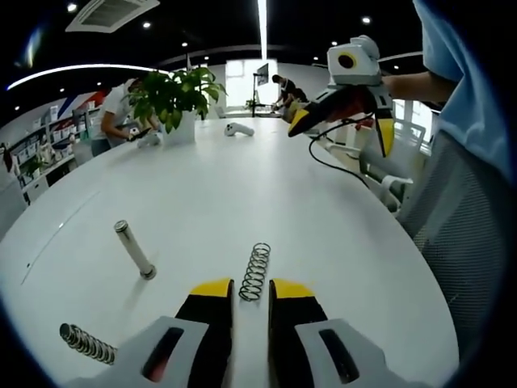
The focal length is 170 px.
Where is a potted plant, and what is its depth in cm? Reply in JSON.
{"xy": [173, 97], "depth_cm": 46.2}
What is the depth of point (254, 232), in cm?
17.8
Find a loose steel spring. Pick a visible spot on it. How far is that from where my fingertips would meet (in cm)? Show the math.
Where the fingertips would meet: pixel (259, 280), depth ≈ 11.6 cm
Loose steel spring: pixel (255, 270), depth ≈ 13.6 cm
Ahead = object depth − fingertip depth = 13.6 − 11.6 = 2.0 cm
Right of the fingertips ≈ -0.3 cm
Down from the fingertips ≈ 0.1 cm
Total distance = √(ahead² + right² + down²) = √(2.0² + (-0.3)² + 0.1²) = 2.0 cm
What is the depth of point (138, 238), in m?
0.16
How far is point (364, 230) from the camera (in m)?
0.17
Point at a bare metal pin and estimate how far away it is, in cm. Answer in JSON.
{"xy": [132, 248], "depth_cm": 10.4}
